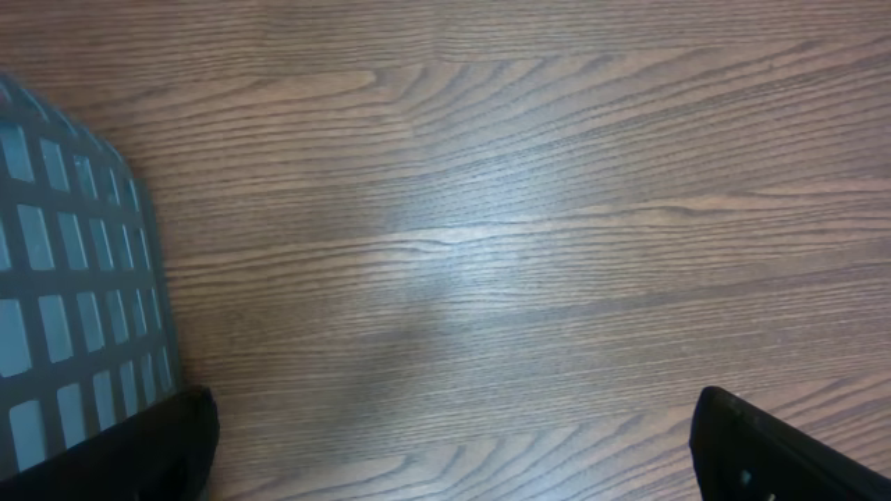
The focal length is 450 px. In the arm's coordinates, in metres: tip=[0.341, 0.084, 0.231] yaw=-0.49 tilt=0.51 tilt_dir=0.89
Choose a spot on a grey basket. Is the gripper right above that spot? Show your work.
Grey basket: pixel (88, 336)
Spot straight below the gripper: (409, 312)
Gap right in the image ≈ -0.146 m
Gap up in the image ≈ -0.001 m
Image right, in the arm's axes = (cos(yaw), sin(yaw)) = (cos(-0.49), sin(-0.49)) = (0.882, -0.471)
Image up, in the arm's axes = (-sin(yaw), cos(yaw)) = (0.471, 0.882)
Move = gap right · image right + gap up · image up = -0.146 · (0.882, -0.471) + (-0.001) · (0.471, 0.882) = (-0.129, 0.068) m
Goal = tip + move = (0.341, 0.084) + (-0.129, 0.068) = (0.212, 0.152) m
Distance to move = √((-0.129)² + 0.068²) = 0.146 m
Lined up (within 0.02 m)? 0.146 ≥ 0.02, so no
